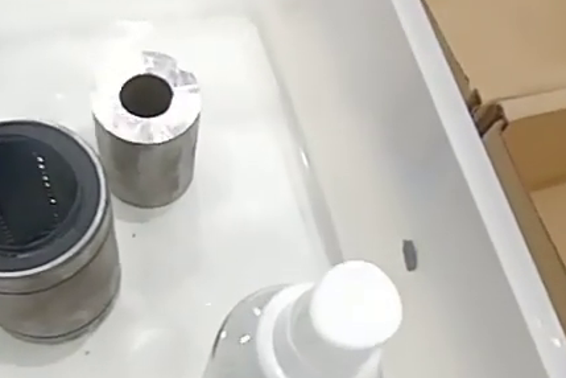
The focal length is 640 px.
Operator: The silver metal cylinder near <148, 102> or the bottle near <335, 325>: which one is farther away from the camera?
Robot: The silver metal cylinder.
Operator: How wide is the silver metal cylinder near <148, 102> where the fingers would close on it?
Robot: 3.4 centimeters or so.
